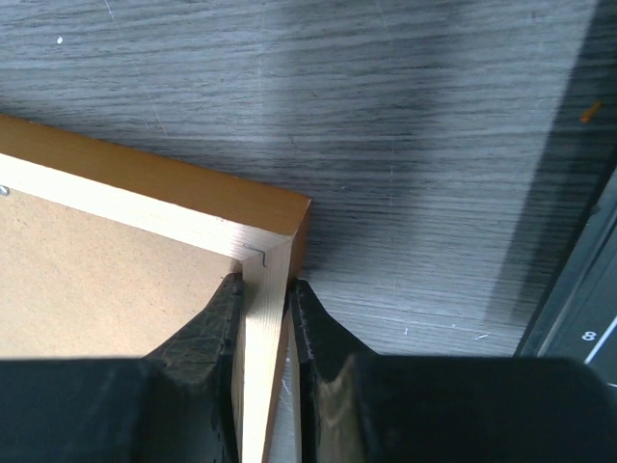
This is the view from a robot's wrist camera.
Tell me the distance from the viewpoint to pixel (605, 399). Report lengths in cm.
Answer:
About 3.4 cm
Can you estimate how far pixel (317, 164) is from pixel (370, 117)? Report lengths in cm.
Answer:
About 2.1 cm
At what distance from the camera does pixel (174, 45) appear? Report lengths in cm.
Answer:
About 10.9 cm
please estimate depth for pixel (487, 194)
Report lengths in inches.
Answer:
About 4.5 in
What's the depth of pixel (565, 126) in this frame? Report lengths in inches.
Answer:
About 3.8 in
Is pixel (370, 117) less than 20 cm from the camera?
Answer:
Yes
